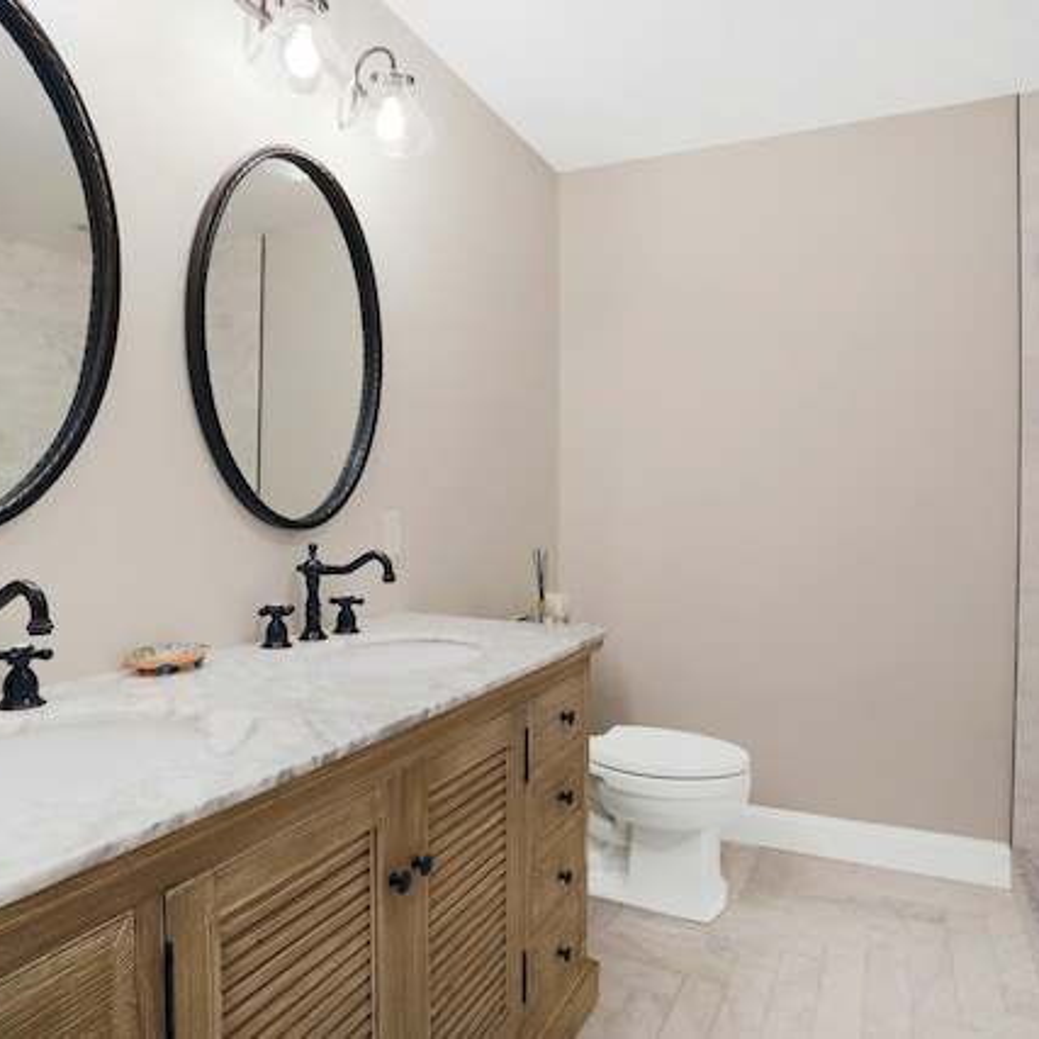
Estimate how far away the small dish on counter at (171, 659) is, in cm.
136.3
